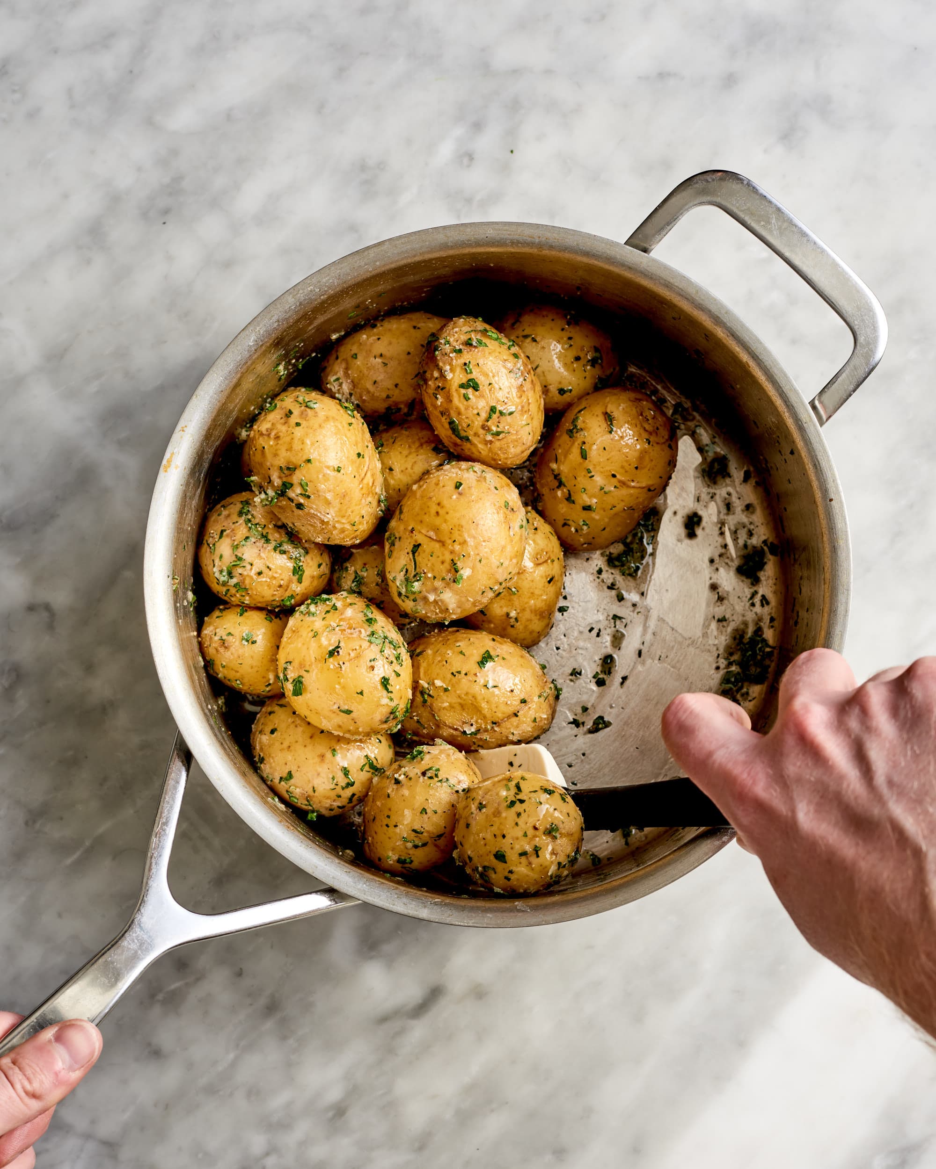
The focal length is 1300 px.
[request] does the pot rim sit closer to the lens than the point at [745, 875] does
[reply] yes
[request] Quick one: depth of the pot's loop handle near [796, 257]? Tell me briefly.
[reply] That's 45.0 centimetres.
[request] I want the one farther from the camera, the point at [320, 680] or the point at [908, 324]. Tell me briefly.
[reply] The point at [908, 324] is more distant.
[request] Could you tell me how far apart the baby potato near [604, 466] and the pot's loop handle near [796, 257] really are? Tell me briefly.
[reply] My estimate is 10.0 centimetres.
